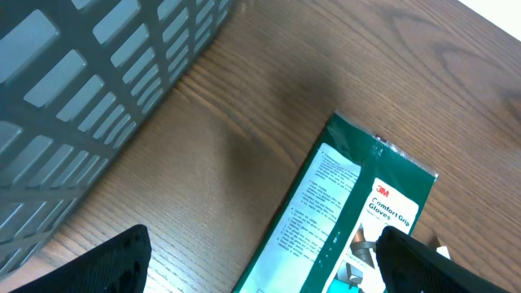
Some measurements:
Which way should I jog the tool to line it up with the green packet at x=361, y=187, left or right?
Right

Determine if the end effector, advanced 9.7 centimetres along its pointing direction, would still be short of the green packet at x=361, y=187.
Yes

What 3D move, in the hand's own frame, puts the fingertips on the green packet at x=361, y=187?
Right 10.6 centimetres / down 9.0 centimetres / forward 16.3 centimetres

